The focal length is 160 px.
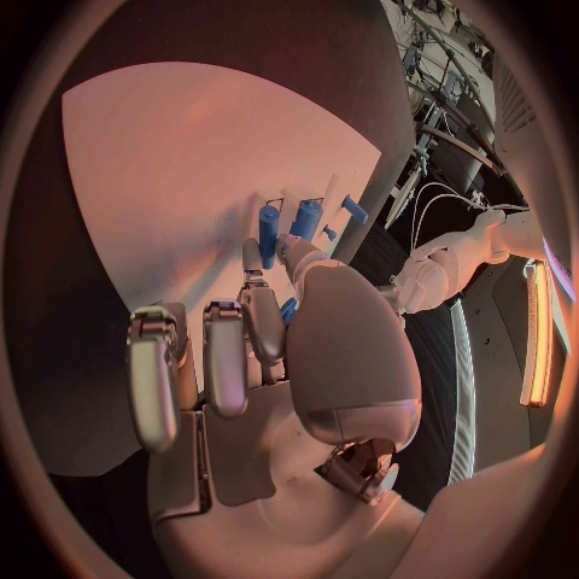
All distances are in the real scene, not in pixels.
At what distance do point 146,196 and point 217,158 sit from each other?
0.04 metres

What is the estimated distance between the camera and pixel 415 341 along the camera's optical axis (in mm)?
1263

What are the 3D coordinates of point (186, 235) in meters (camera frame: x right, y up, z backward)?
(-0.064, 0.027, -0.091)

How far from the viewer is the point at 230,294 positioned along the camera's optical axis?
17.0 cm

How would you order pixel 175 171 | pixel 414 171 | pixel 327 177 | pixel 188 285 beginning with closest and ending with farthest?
pixel 175 171 < pixel 188 285 < pixel 327 177 < pixel 414 171

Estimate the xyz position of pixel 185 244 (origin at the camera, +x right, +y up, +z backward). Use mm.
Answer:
(-66, 24, -94)

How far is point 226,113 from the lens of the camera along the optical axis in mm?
63

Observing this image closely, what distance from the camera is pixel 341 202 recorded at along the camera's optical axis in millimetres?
225

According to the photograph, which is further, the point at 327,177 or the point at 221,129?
the point at 327,177

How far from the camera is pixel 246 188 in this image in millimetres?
104

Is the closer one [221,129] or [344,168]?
[221,129]

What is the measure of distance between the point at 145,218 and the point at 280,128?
9.5 centimetres

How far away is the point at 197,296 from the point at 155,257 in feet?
0.18

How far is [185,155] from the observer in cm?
6.2

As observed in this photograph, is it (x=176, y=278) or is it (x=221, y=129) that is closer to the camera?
(x=221, y=129)

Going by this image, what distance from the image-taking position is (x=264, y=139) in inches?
3.49

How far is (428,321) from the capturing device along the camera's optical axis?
59.07 inches

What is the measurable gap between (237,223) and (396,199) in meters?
1.73

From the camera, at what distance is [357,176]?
22.0 centimetres

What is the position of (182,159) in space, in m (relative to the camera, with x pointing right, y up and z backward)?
(-0.052, 0.052, -0.063)

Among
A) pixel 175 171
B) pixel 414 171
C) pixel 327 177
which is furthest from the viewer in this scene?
pixel 414 171

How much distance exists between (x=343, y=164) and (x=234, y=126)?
5.92 inches

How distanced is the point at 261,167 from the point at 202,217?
4.9cm
